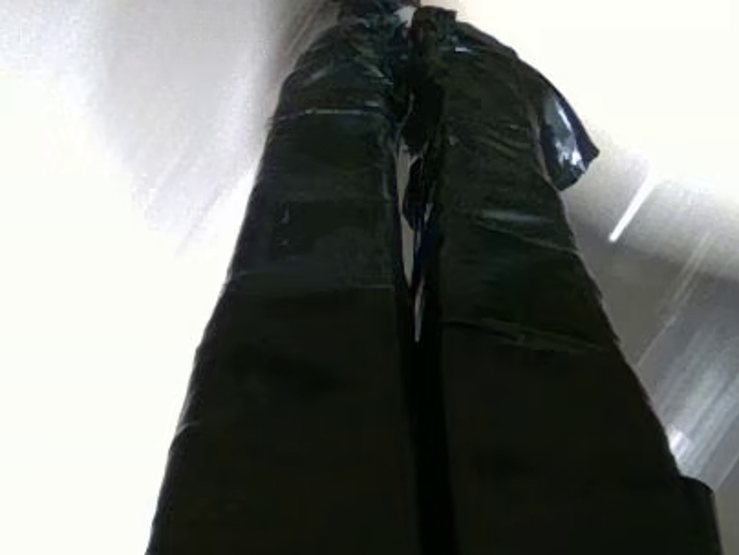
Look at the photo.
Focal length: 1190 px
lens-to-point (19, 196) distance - 0.488 metres
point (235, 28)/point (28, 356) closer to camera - point (28, 356)
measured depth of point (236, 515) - 0.076 metres
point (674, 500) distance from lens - 0.079 metres
